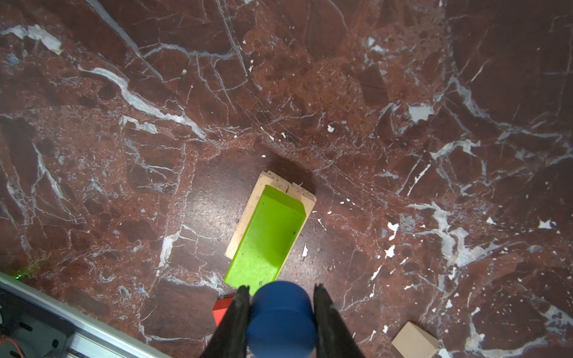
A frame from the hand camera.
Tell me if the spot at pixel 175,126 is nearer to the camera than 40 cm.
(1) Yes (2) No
1
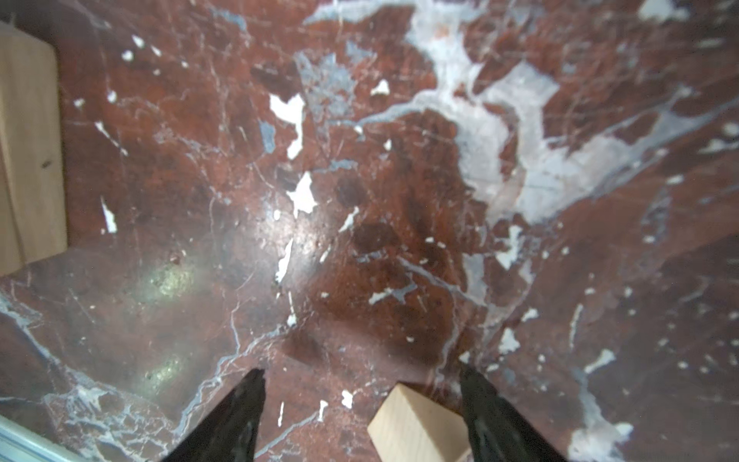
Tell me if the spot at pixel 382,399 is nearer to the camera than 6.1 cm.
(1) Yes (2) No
2
